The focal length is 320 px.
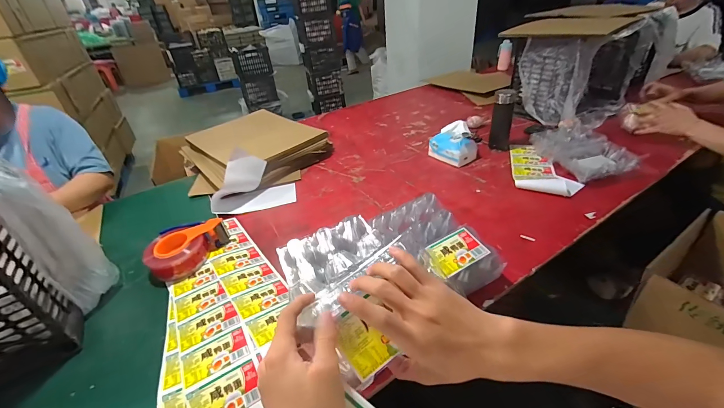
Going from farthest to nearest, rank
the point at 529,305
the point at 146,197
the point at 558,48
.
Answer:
the point at 529,305, the point at 558,48, the point at 146,197

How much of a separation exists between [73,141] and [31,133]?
103 millimetres

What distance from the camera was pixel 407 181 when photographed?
3.220 ft

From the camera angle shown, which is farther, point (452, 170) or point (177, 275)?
point (452, 170)

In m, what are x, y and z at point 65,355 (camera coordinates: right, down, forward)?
(-0.545, 0.279, 0.588)

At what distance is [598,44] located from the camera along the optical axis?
43.81 inches

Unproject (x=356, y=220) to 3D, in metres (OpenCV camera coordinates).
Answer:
(-0.010, 0.032, 0.613)

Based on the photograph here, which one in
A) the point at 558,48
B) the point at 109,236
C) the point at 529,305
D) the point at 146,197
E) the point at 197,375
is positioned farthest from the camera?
the point at 529,305

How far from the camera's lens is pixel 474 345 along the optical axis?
290 mm

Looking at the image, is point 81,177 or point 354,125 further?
point 354,125

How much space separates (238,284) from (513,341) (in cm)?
56.2

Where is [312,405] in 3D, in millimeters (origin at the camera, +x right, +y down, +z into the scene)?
(-39, 159, 253)

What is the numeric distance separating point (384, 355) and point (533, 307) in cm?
176.9

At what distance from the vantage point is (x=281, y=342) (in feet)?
0.943

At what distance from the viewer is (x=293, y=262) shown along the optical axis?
55.8cm

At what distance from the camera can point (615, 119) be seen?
1287 millimetres

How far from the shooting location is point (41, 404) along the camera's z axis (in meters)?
0.513

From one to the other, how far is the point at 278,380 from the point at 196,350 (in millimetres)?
382

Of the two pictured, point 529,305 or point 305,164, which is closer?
point 305,164

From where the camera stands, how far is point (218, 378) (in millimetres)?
523

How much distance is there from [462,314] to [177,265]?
0.666 metres

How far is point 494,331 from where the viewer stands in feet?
0.986

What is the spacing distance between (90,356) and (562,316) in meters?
1.951
